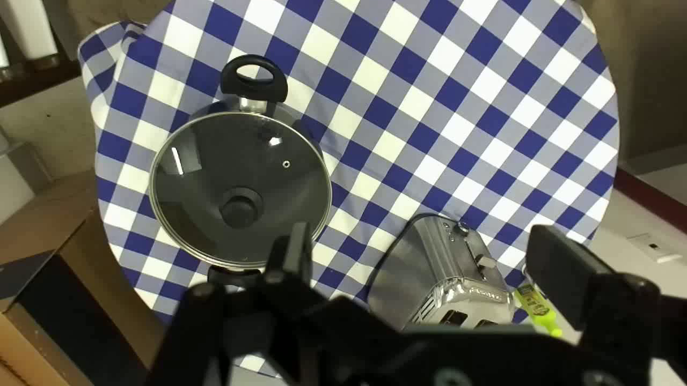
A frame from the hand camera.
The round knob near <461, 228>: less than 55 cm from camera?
No

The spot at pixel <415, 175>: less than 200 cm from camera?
Yes

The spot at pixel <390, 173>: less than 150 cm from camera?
Yes

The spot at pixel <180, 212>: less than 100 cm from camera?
Yes

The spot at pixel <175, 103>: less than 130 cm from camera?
Yes

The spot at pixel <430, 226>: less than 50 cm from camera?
No

